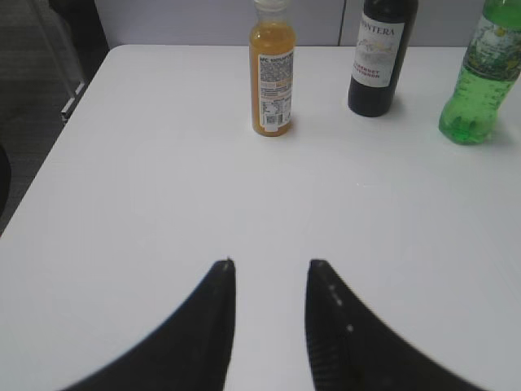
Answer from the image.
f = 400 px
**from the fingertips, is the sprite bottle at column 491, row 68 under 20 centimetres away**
no

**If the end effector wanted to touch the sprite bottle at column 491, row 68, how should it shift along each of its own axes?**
22.6 centimetres right / 3.9 centimetres up / 32.2 centimetres forward

